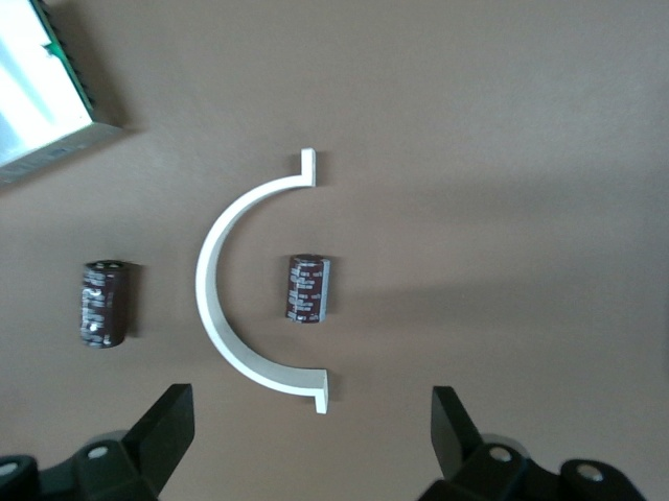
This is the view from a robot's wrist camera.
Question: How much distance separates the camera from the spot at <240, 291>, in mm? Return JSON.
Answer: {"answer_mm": 319}

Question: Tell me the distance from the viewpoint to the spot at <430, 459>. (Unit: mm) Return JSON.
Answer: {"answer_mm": 346}

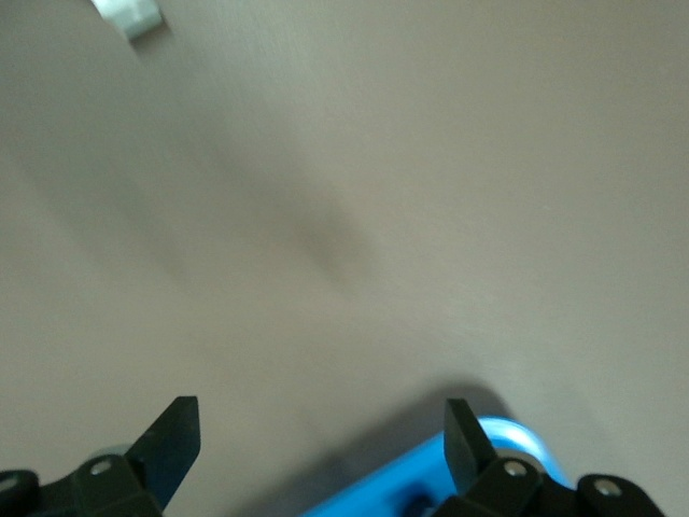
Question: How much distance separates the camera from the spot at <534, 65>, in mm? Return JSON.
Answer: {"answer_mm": 245}

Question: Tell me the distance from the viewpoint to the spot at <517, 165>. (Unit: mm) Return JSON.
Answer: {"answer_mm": 252}

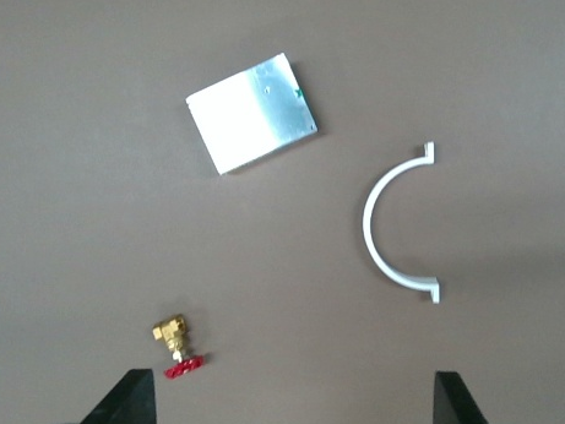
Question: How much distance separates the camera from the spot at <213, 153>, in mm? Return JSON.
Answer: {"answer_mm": 580}

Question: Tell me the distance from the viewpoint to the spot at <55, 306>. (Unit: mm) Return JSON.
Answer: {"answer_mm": 657}

